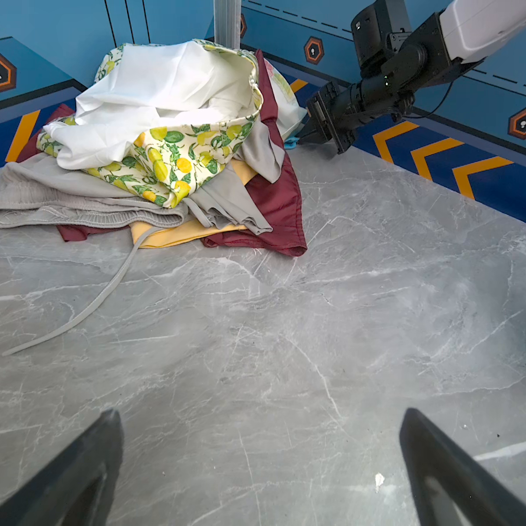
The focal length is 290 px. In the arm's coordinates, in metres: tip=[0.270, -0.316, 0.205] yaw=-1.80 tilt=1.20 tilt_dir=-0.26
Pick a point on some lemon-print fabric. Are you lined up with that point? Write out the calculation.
Lemon-print fabric: pixel (172, 158)
Spot straight below the gripper: (239, 497)
Error right in the picture: about -0.103 m
Error up in the picture: about 0.316 m
Picture right, in the arm's axes = (cos(yaw), sin(yaw)) = (cos(-1.80), sin(-1.80)) = (-0.227, -0.974)
Picture up, in the arm's axes = (-sin(yaw), cos(yaw)) = (0.974, -0.227)
Move = error right * picture right + error up * picture up = -0.103 * (-0.227, -0.974) + 0.316 * (0.974, -0.227) = (0.331, 0.029) m
New position = tip + move = (0.270, -0.316) + (0.331, 0.029) = (0.601, -0.287) m
Distance to move = sqrt(0.331^2 + 0.029^2) = 0.332 m
Lined up (within 0.02 m)? 0.332 >= 0.02, so no
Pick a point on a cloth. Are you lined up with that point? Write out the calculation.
Cloth: pixel (164, 119)
Spot straight below the gripper: (239, 497)
Error right in the picture: about -0.119 m
Error up in the picture: about 0.356 m
Picture right, in the arm's axes = (cos(yaw), sin(yaw)) = (cos(-1.80), sin(-1.80)) = (-0.227, -0.974)
Picture up, in the arm's axes = (-sin(yaw), cos(yaw)) = (0.974, -0.227)
Move = error right * picture right + error up * picture up = -0.119 * (-0.227, -0.974) + 0.356 * (0.974, -0.227) = (0.374, 0.035) m
New position = tip + move = (0.270, -0.316) + (0.374, 0.035) = (0.644, -0.281) m
Distance to move = sqrt(0.374^2 + 0.035^2) = 0.376 m
Lined up (within 0.02 m)? 0.376 >= 0.02, so no
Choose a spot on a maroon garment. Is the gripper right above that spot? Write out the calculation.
Maroon garment: pixel (278, 198)
Spot straight below the gripper: (239, 497)
Error right in the picture: about 0.041 m
Error up in the picture: about 0.335 m
Picture right, in the arm's axes = (cos(yaw), sin(yaw)) = (cos(-1.80), sin(-1.80)) = (-0.227, -0.974)
Picture up, in the arm's axes = (-sin(yaw), cos(yaw)) = (0.974, -0.227)
Move = error right * picture right + error up * picture up = 0.041 * (-0.227, -0.974) + 0.335 * (0.974, -0.227) = (0.317, -0.116) m
New position = tip + move = (0.270, -0.316) + (0.317, -0.116) = (0.587, -0.432) m
Distance to move = sqrt(0.317^2 + (-0.116)^2) = 0.338 m
Lined up (within 0.02 m)? 0.338 >= 0.02, so no
